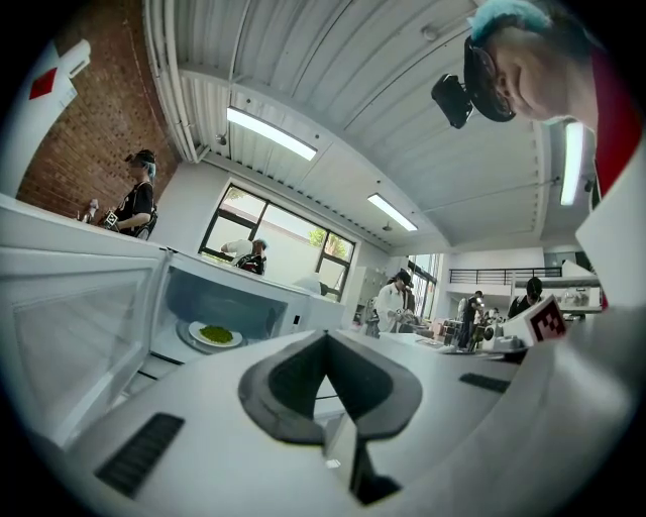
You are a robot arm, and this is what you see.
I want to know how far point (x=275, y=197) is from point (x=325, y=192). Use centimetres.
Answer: Somewhere around 94.0 cm.
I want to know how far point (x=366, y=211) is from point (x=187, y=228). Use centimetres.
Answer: Somewhere around 318.4 cm.
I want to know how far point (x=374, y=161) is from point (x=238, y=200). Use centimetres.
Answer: Somewhere around 235.8 cm.
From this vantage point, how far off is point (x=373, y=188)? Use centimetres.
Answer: Estimated at 213.6 cm.
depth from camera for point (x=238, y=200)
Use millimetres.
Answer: Maybe 2496 mm.
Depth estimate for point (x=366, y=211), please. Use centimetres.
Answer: I'd say 278.8 cm.
